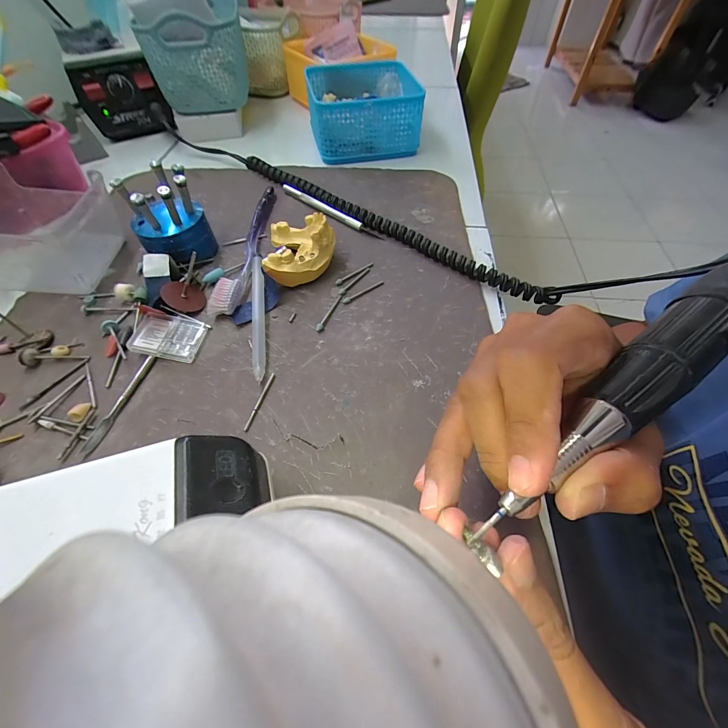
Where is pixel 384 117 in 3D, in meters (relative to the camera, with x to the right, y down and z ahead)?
(0.024, -0.285, 0.386)

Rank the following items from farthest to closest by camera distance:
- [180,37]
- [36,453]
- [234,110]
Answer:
[234,110], [180,37], [36,453]

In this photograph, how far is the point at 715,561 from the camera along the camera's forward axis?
0.201 meters

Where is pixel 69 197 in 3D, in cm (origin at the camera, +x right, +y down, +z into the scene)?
(-26.4, -15.0, 30.0)

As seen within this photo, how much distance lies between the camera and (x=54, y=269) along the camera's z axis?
258 millimetres

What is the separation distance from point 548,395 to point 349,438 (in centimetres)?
12.7

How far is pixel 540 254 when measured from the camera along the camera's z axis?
162.5 cm

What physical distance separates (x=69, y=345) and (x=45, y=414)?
0.200 feet

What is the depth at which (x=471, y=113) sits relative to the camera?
832 millimetres

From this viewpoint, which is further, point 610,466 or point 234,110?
point 234,110

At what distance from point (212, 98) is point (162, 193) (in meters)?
0.266

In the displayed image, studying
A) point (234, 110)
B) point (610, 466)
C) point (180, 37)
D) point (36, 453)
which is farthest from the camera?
point (234, 110)

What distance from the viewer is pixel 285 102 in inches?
21.06

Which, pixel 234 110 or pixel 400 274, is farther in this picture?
pixel 234 110

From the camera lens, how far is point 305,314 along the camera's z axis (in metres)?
0.270

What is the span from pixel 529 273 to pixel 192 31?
1.641 metres

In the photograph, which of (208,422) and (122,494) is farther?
(208,422)

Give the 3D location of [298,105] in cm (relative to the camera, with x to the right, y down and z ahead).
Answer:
(-10.3, -40.8, 52.7)

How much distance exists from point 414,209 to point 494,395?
11.50 inches

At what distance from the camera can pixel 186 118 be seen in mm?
431

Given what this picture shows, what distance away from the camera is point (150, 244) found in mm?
278

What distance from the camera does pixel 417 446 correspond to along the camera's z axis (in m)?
0.206

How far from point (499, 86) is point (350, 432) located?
1.053 metres
